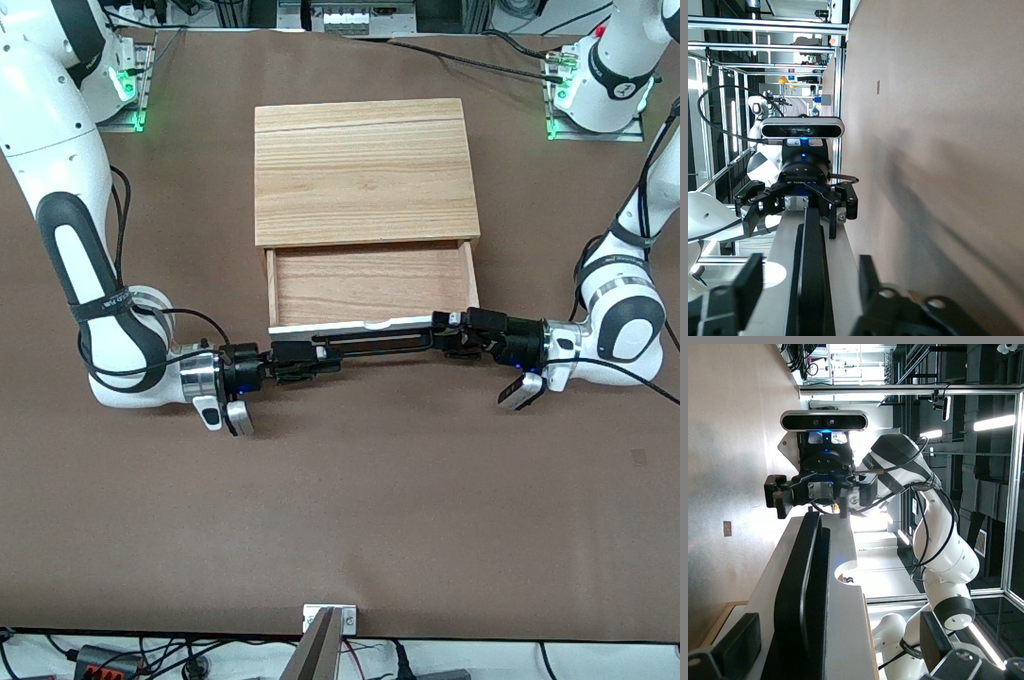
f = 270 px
distance camera the bar at 814,281
(Unit: cm) Round it. Answer: 16 centimeters
